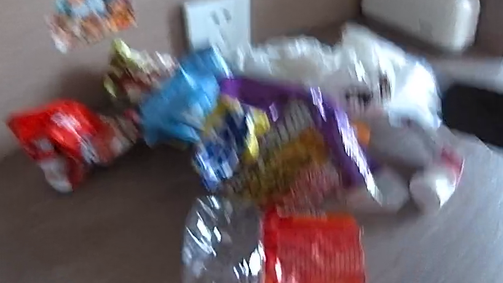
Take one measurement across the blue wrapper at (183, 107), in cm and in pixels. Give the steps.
Actual span ≈ 8.8 cm
Edges: (148, 144), (225, 65)
Span in the image = √((225 - 148)² + (144 - 65)²) = 110 px
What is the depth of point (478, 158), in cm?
30.9
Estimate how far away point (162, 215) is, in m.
0.281
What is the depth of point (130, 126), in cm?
30.3
